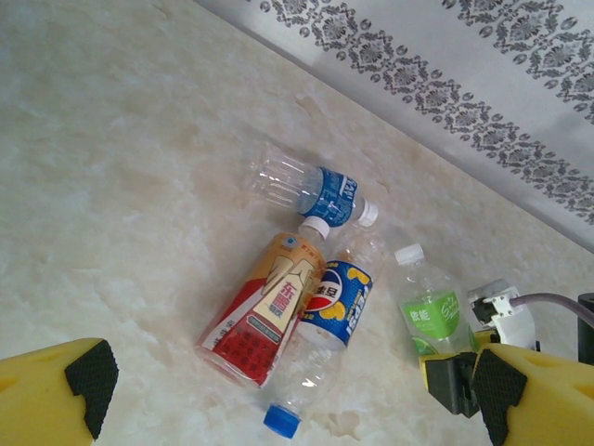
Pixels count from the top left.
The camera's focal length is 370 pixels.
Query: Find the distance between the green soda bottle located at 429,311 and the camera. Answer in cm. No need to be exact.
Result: approx. 42 cm
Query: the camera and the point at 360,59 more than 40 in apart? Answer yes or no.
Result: no
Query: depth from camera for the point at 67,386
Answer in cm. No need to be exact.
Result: approx. 8 cm
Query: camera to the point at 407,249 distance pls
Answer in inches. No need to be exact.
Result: approx. 19 in
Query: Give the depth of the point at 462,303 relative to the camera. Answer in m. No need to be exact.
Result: approx. 0.52 m
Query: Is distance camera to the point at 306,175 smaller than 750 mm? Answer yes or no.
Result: yes
